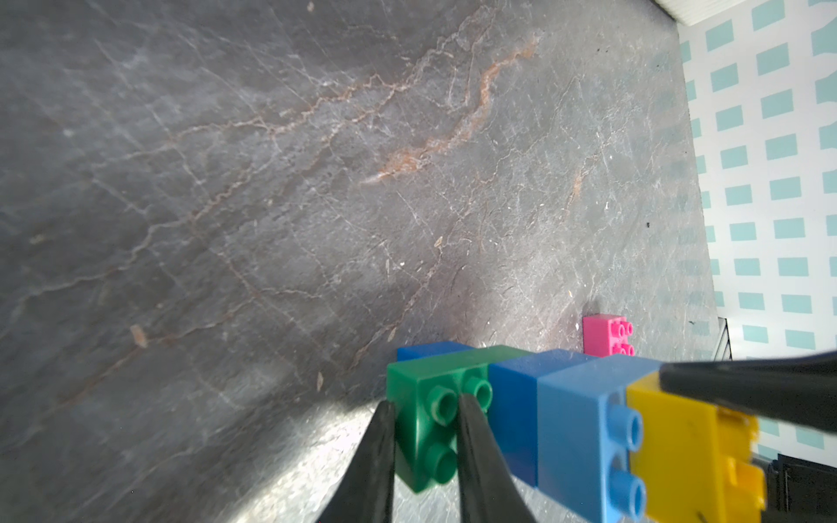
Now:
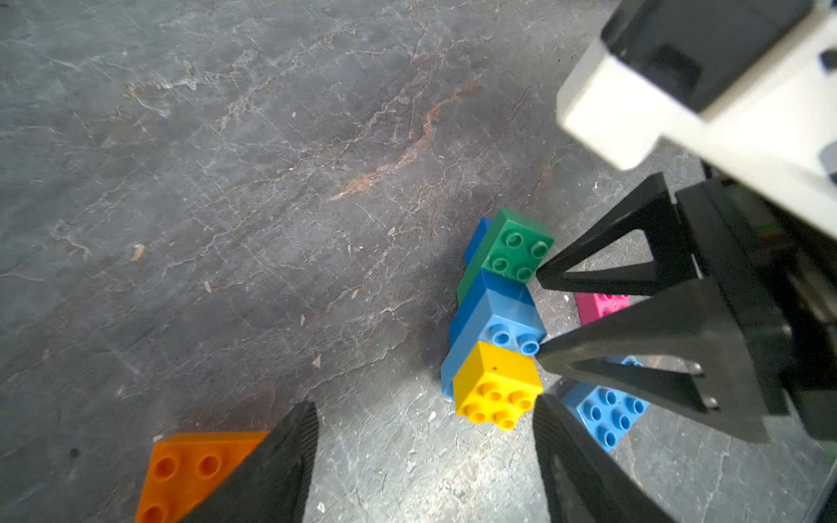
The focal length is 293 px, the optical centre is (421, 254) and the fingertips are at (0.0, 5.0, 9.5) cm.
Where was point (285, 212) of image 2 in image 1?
[294, 194]
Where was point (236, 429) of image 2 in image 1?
out of view
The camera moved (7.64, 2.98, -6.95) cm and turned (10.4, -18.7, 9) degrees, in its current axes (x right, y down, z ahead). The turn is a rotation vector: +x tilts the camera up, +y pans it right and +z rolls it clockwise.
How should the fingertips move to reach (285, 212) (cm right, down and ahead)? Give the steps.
In image 1: (294, 194)
Lens distortion: small
Corrected for the turn = (294, 194) rotated by (-10.4, 18.7, -9) degrees = (395, 262)
Disparity in x = 395 - 285 = 110 px
Pixels from centre = 395 - 421 = -26 px
Depth = (focal length * move right - pixels from centre * move ahead) / disparity = (293 * 7.64 - (-26) * (-6.95)) / 110 = (2238.52 - 180.7) / 110 = 2057.82 / 110 = 18.7 cm
Right of the camera: about -8.7 cm
Down from the camera: about -2.5 cm
From the fingertips = (right, down, depth) - fingertips = (-8.7, -2.5, 18.7) - (0.0, 5.0, 9.5) = (-8.7, -7.5, 9.2) cm
Would closing now pinch that exact spot? no
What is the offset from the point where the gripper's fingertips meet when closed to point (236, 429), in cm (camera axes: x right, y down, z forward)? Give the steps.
In image 1: out of view, so can't triangulate
Depth: about 15.0 cm
Right of the camera: about -9.5 cm
Down from the camera: about 8.5 cm
From the fingertips = (right, down, depth) - fingertips = (-9.5, 8.5, 15.0) - (0.0, 5.0, 9.5) = (-9.5, 3.5, 5.5) cm
Would closing now pinch that exact spot? no
